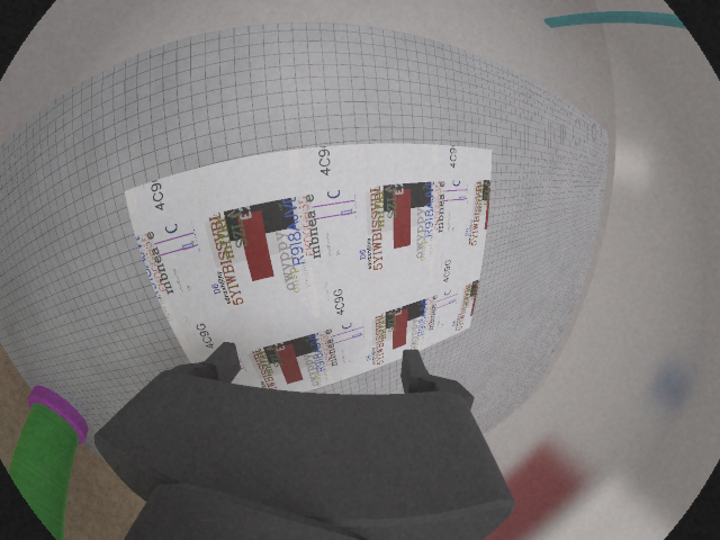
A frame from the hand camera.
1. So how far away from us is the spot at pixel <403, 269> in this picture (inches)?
About 8.3 inches.
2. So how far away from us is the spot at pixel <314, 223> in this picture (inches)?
About 6.5 inches.
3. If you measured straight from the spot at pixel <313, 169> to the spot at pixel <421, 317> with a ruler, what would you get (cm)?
About 17.3 centimetres.
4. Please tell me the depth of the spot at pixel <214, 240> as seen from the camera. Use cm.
About 14.2 centimetres.
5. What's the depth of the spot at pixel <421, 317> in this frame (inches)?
About 9.7 inches.
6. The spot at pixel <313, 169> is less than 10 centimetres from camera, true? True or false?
False.
